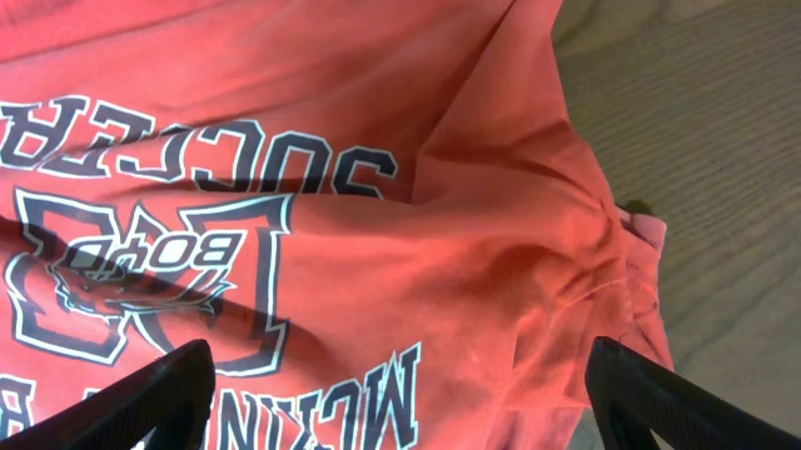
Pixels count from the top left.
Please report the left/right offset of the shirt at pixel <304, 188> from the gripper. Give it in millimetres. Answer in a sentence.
The lateral shift required before the jaws line up with the shirt at pixel <304, 188> is 48 mm left.
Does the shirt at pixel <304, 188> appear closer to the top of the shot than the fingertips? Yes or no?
Yes.
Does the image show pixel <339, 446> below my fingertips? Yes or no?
Yes.
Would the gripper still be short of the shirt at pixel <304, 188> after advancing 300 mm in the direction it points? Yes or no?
no
